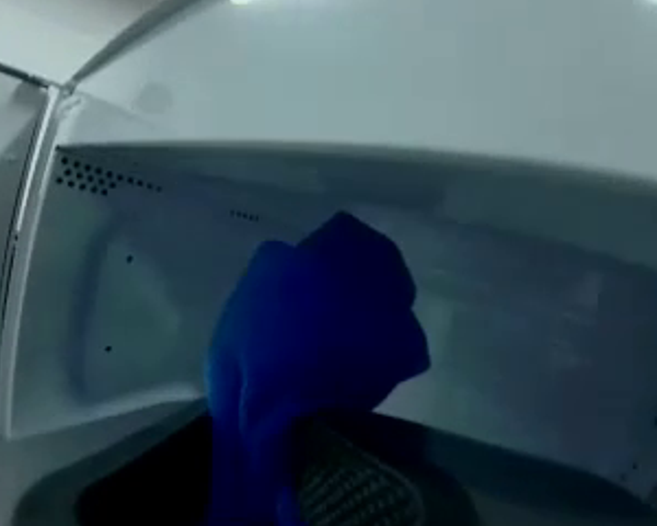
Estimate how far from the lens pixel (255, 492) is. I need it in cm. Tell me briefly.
9.0 cm or so.

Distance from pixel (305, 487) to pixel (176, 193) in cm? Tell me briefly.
About 16.4 cm apart.

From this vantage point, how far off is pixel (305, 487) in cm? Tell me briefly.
Roughly 9.2 cm.

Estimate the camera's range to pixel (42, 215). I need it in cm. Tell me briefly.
Around 12.1 cm.

